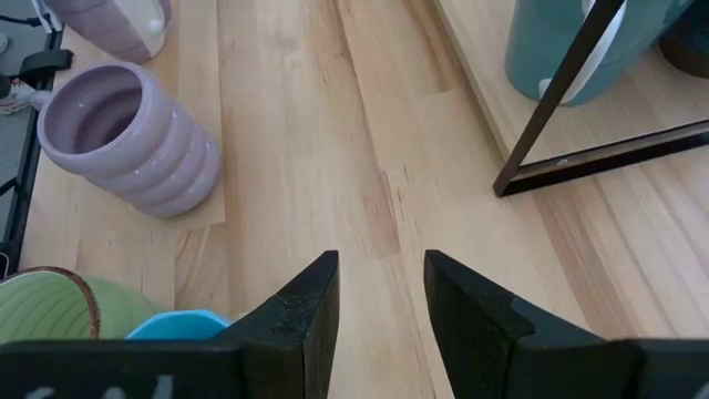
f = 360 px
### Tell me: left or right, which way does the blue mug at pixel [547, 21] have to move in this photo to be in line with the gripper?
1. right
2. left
2

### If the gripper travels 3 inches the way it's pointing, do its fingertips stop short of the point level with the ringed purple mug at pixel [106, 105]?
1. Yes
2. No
1

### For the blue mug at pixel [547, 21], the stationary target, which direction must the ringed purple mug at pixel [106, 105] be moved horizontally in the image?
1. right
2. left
1

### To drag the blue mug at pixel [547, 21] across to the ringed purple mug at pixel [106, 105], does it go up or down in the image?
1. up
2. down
2

